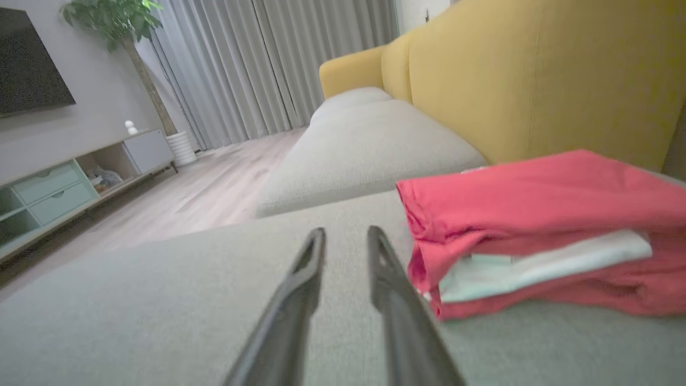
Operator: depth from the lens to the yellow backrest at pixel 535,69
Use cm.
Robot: About 43 centimeters.
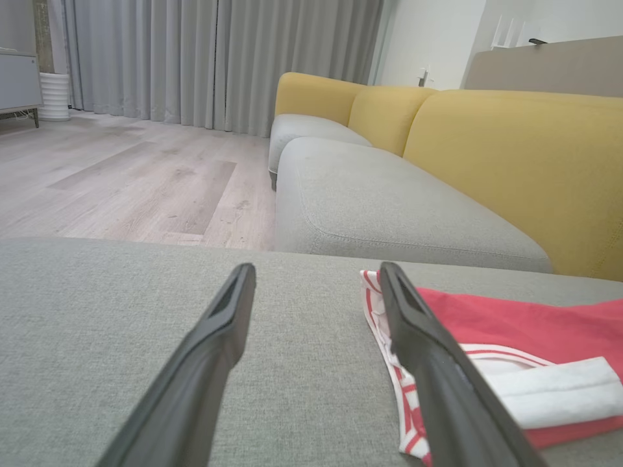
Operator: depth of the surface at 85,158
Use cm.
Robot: About 178 centimeters.
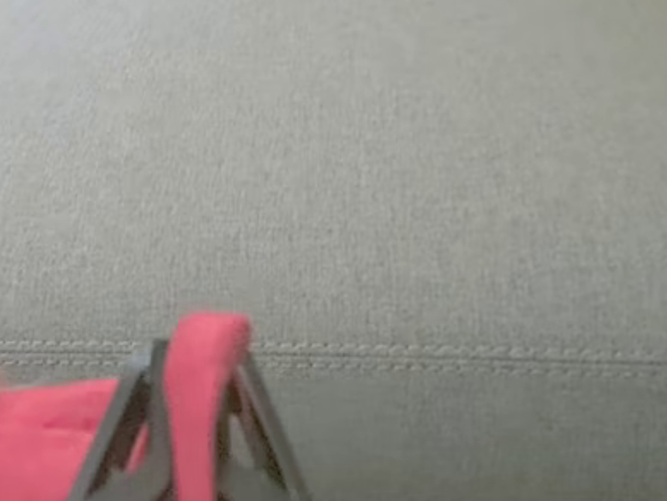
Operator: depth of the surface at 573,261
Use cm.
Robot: About 38 centimeters.
